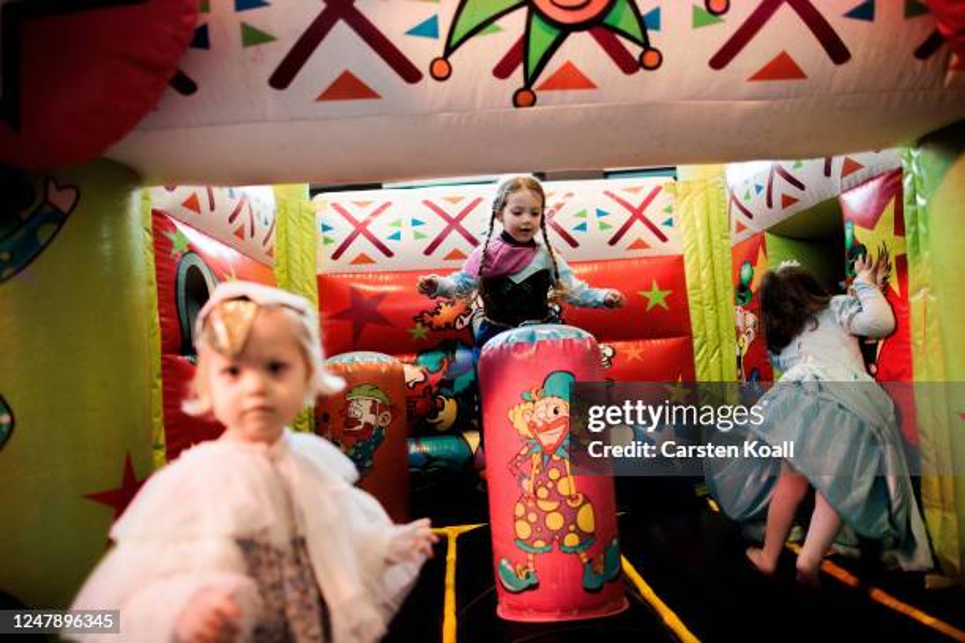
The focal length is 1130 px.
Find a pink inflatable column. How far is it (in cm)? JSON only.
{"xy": [543, 483], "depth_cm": 318.5}
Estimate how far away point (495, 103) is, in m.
3.063
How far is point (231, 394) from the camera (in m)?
2.312
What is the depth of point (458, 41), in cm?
302.3
